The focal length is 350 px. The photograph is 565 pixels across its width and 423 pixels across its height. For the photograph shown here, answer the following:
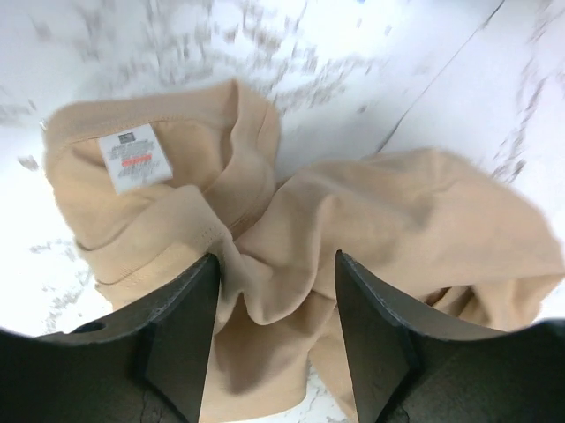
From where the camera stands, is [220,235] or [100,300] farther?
[100,300]

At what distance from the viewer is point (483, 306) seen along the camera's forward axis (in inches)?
8.60

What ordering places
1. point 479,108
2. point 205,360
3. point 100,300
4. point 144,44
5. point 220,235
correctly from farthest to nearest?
point 479,108 > point 100,300 > point 144,44 > point 220,235 > point 205,360

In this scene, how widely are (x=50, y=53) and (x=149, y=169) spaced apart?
10.4cm

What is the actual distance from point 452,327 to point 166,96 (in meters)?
0.197

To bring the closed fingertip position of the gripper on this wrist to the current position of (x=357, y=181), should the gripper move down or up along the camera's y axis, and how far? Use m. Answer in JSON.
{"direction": "up", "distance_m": 0.038}

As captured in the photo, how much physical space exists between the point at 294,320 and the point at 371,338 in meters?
0.113

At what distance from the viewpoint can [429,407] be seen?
2.32 inches

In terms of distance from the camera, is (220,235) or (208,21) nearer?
(220,235)

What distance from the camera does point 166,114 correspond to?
19.7 cm

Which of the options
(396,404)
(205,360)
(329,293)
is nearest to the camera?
(396,404)

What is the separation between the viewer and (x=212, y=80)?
8.93 inches

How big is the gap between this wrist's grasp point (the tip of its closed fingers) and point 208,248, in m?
0.031

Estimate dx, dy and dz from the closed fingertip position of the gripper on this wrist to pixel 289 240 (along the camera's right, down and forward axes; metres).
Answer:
(0.006, -0.006, 0.030)

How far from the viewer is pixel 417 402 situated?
0.204 feet

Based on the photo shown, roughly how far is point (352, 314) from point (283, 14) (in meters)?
0.206

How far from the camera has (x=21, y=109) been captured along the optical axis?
20.6 cm

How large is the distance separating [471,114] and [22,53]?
1.031 feet

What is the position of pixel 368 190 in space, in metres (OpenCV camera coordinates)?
(0.050, -0.012, 0.196)

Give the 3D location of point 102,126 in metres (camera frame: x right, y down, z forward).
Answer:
(-0.095, -0.046, 0.183)

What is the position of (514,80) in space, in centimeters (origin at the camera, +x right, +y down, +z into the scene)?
(19.0, -10.7, 27.8)

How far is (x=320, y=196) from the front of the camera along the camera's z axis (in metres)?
0.178

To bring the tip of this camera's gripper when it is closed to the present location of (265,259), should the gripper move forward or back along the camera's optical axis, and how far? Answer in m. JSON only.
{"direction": "forward", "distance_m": 0.030}

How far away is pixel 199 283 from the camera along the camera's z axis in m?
0.109

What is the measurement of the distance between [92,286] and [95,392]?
0.674 feet

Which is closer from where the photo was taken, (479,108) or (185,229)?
(185,229)

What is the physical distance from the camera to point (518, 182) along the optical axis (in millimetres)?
297
